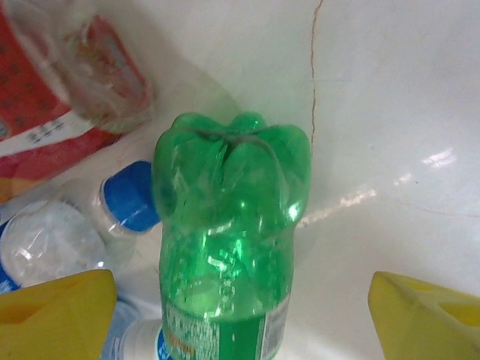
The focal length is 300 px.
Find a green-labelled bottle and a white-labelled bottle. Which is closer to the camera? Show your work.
Green-labelled bottle: at (232, 183), depth ≈ 9.5 cm
White-labelled bottle: at (85, 229), depth ≈ 12.9 cm
Depths: 9.5 < 12.9
Closer: green-labelled bottle
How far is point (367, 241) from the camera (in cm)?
15.3
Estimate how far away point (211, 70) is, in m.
0.134
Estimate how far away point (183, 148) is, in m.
0.099
